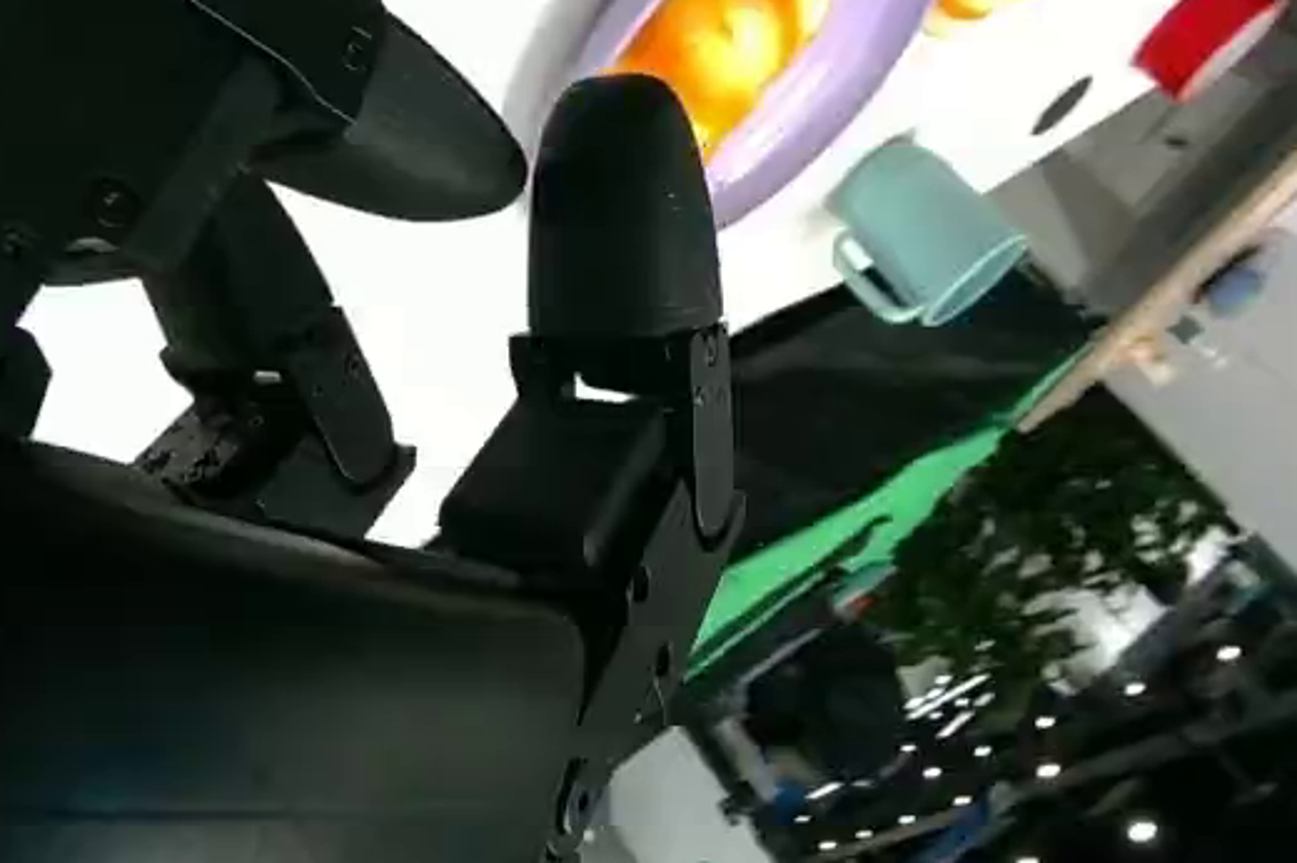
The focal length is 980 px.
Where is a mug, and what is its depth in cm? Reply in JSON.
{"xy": [921, 235], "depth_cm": 56.1}
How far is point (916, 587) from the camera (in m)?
4.11
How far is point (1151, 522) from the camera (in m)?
3.79
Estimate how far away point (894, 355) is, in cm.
112.4
